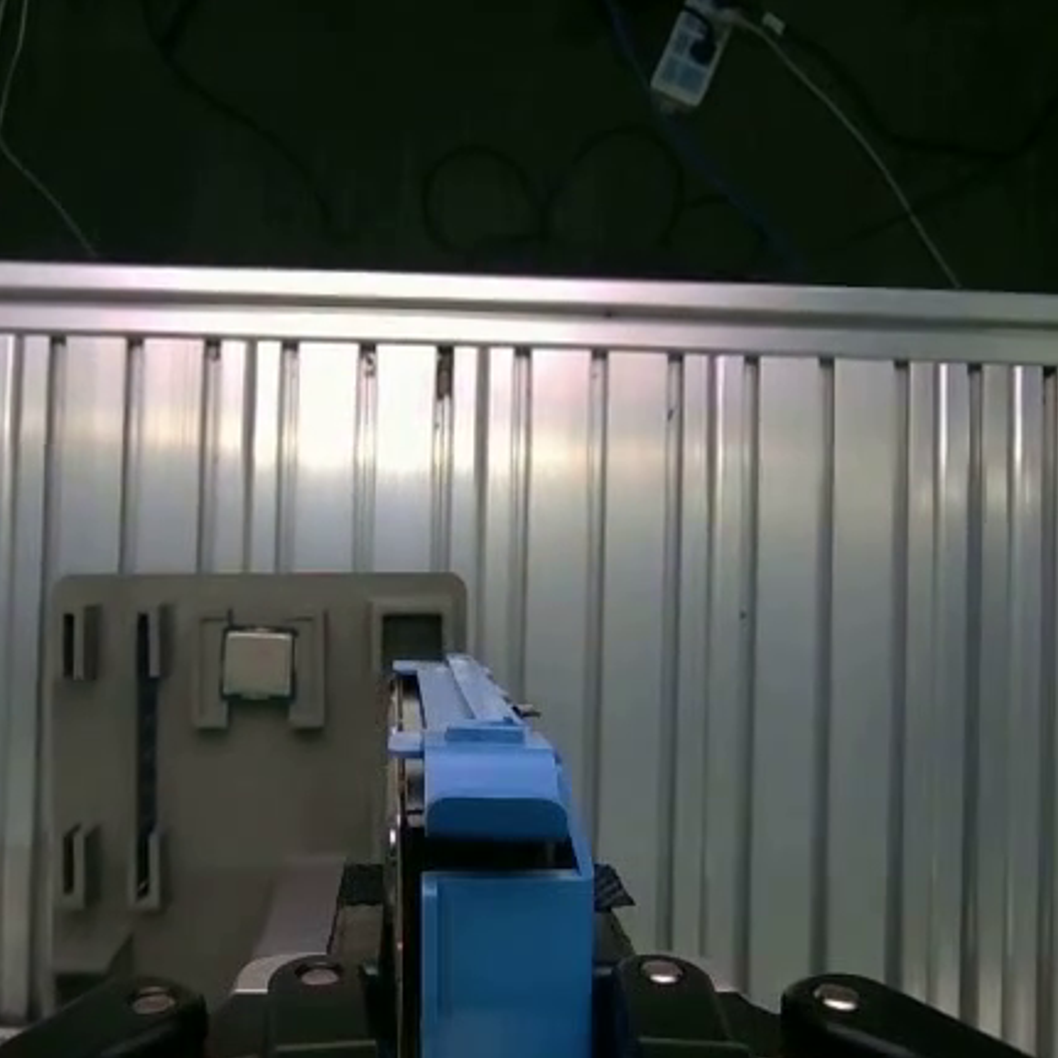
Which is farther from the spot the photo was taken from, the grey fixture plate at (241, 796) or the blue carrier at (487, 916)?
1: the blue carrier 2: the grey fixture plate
2
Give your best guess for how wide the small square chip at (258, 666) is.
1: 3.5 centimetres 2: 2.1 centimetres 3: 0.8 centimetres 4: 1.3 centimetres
1
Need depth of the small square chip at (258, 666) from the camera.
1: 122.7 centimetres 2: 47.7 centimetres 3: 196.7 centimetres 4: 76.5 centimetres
2
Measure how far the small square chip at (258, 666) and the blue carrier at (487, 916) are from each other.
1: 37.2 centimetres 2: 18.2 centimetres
1
